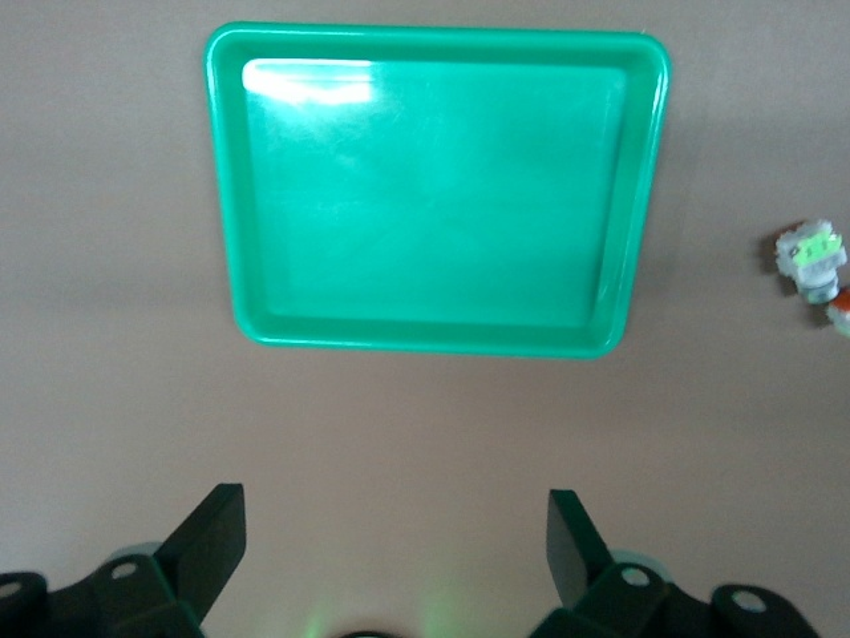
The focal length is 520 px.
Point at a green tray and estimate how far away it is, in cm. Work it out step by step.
Position in the image: (434, 189)
Endpoints: (219, 184), (648, 196)
Size in the image = sqrt((648 - 219)^2 + (196 - 184)^2) = 429 px
Real size ≈ 33.5 cm
Depth = focal length * real size / size in the image = 520 * 33.5 / 429 = 40.6 cm
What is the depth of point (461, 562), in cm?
58.6
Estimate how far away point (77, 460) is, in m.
0.543
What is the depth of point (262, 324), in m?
0.460
